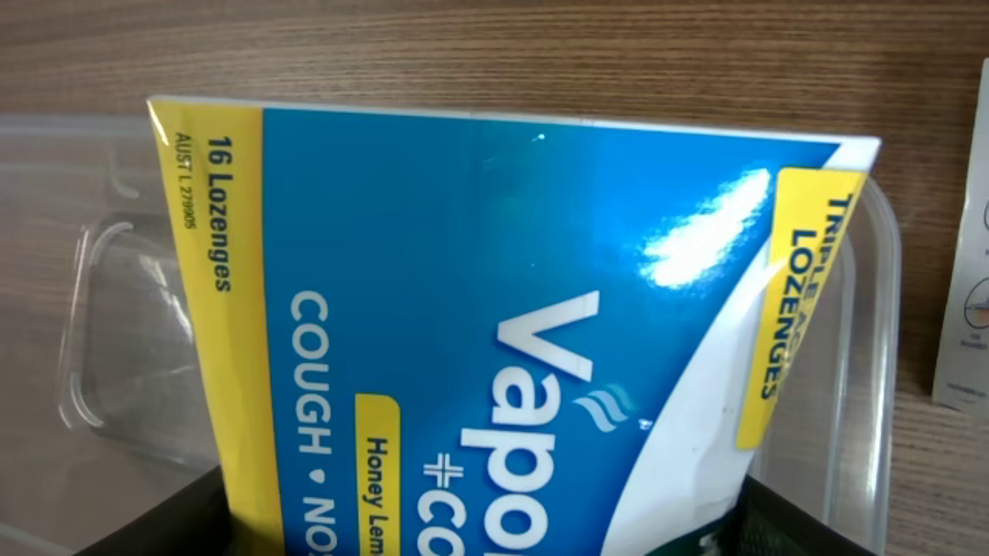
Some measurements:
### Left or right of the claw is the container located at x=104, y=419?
left

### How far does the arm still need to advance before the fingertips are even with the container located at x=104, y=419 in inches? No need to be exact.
5

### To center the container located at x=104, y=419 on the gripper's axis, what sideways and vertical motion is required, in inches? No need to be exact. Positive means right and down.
[-7, 4]

